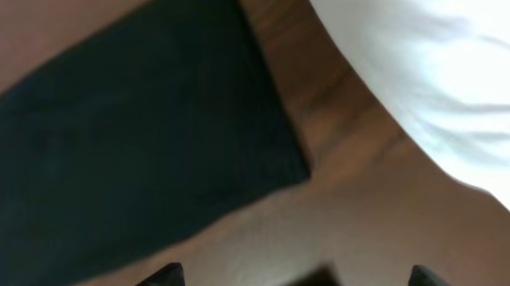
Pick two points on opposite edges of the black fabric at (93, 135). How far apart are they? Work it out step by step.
Actual span ~ 12.7 cm
Opposite edges: (59, 55), (145, 255)
Span in the image = sqrt((145 - 59)**2 + (255 - 55)**2) = 218 px
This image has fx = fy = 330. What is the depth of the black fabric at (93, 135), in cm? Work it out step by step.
Depth = focal length * actual span / span in the image = 330 * 12.7 / 218 = 19.2 cm
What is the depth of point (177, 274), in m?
0.090
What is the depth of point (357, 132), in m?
0.174
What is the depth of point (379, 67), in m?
0.168
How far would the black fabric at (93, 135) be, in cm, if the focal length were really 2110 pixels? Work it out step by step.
Depth = focal length * actual span / span in the image = 2110 * 12.7 / 218 = 122.9 cm
